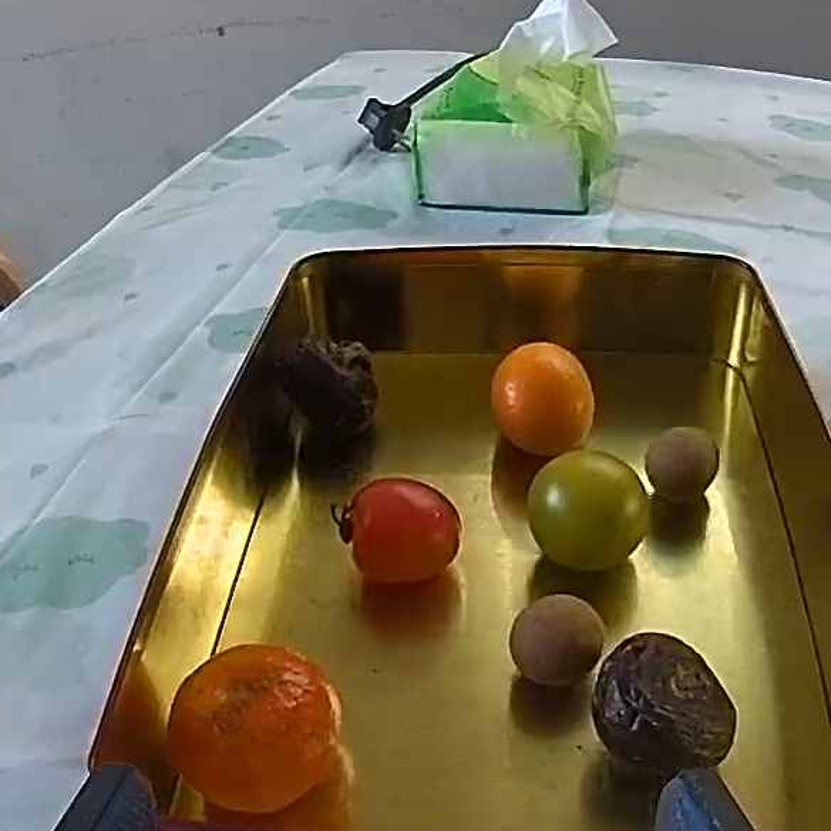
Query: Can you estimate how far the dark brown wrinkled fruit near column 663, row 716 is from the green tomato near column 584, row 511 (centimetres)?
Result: 7.1 cm.
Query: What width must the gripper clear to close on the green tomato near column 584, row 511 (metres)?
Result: 0.035 m.
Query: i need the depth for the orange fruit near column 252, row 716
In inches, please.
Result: 7.8 in.
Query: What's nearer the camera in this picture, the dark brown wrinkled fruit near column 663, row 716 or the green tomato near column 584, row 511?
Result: The dark brown wrinkled fruit.
